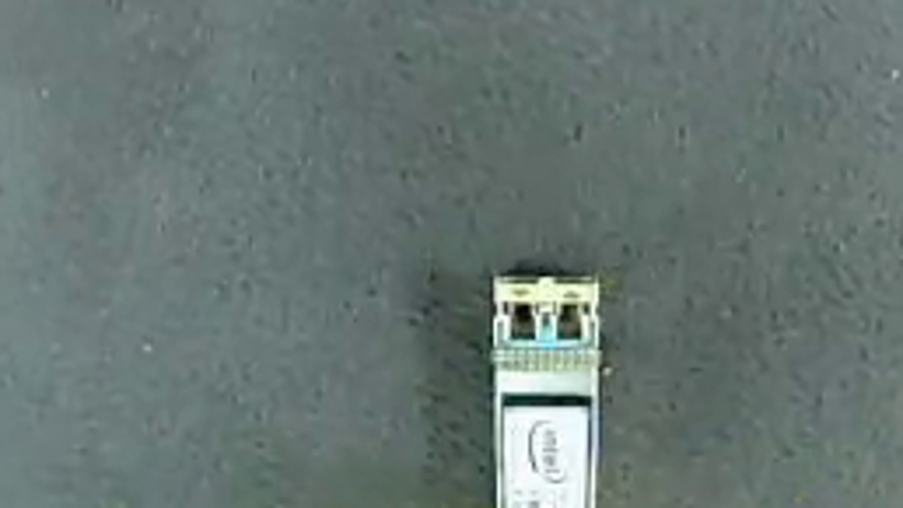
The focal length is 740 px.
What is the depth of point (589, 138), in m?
0.10
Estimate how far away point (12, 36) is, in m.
0.10
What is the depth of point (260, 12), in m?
0.10
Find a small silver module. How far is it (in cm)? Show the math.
Location: (544, 317)
Edge pixels: (498, 467), (596, 467)
Size in the image = 596 - 498 = 98 px
Actual size ≈ 1.3 cm
Depth = focal length × actual size / size in the image = 740 × 1.3 / 98 = 9.8 cm
